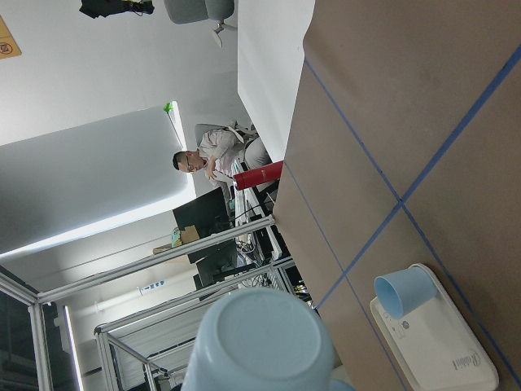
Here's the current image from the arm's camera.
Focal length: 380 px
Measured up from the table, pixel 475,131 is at 0 mm.
